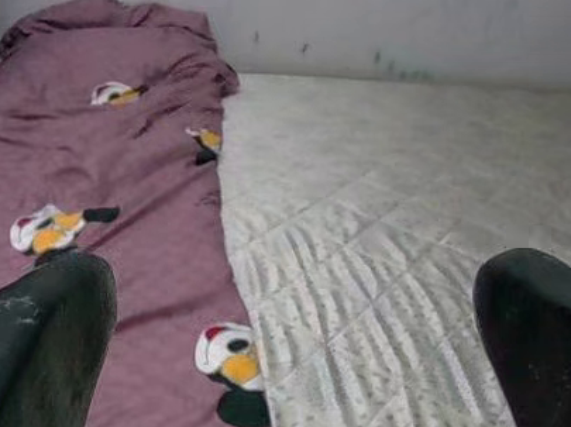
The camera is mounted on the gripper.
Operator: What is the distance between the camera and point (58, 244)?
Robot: 674mm
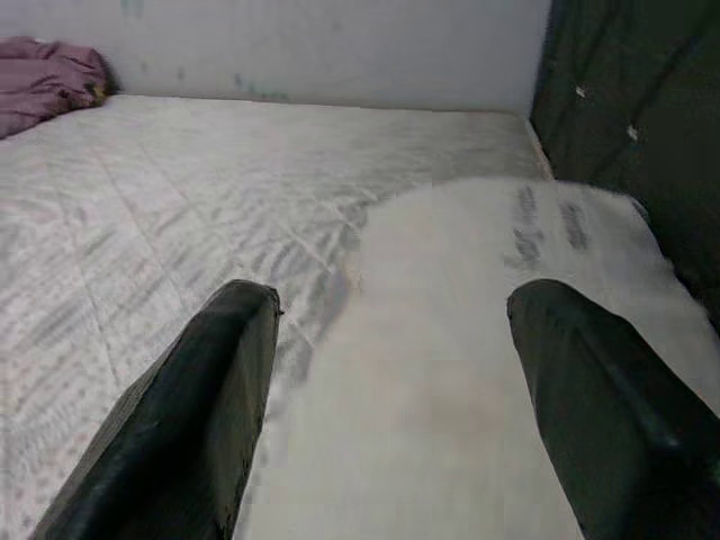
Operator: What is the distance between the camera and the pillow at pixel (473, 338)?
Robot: 280mm
